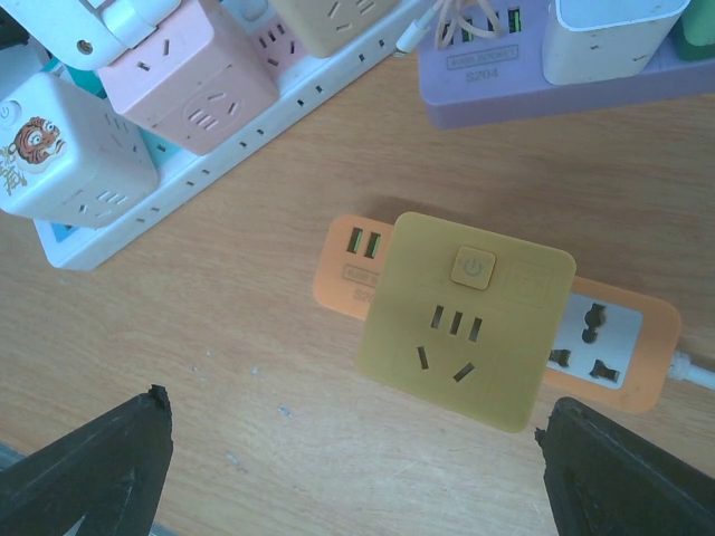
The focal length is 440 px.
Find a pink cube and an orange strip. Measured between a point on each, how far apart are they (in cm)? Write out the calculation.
Pink cube: pixel (184, 84), depth: about 19.5 cm
Orange strip: pixel (626, 357), depth: about 17.8 cm
Difference in the image plane: about 22.1 cm
Depth difference = 19.5 - 17.8 = 1.7 cm
Straight-line distance = sqrt(difference in the image plane^2 + depth difference^2) = sqrt(22.1^2 + 1.7^2) = 22.2 cm
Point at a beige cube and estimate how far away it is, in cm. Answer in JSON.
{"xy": [335, 20], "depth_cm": 20.6}
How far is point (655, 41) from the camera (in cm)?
16.3
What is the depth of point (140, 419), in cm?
8.1
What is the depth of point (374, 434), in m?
0.236
